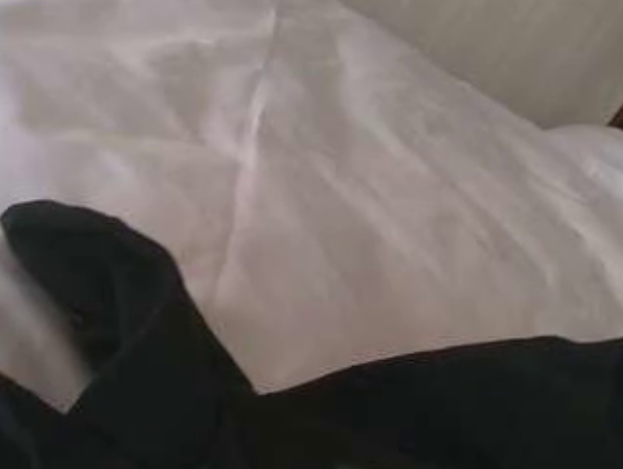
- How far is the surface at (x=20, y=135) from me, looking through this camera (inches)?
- 14.6 inches
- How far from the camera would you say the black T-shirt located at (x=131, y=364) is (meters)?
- 0.226 meters
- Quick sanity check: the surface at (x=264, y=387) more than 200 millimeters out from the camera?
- yes
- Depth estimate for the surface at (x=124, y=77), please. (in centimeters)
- 51.4 centimeters
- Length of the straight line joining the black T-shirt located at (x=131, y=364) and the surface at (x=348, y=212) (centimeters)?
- 32.6 centimeters
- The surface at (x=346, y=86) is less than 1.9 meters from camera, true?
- yes
